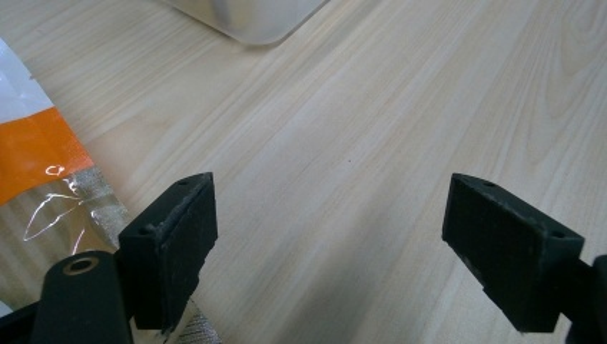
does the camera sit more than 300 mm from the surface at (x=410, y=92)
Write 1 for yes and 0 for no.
0
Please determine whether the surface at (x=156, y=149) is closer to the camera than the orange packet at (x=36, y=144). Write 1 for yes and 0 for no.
0
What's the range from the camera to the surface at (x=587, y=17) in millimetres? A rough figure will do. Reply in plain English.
Around 223 mm.
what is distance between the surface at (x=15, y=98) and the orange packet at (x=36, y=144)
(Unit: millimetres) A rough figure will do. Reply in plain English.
Estimated: 29 mm.
